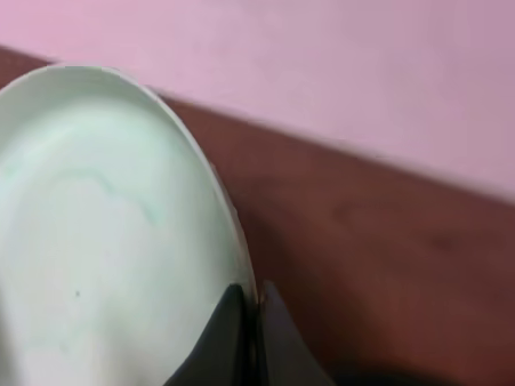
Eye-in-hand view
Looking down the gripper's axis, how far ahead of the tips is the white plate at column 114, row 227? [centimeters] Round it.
About 5cm, forward only.
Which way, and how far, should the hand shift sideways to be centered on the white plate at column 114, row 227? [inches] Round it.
Estimate: 2in to the left.
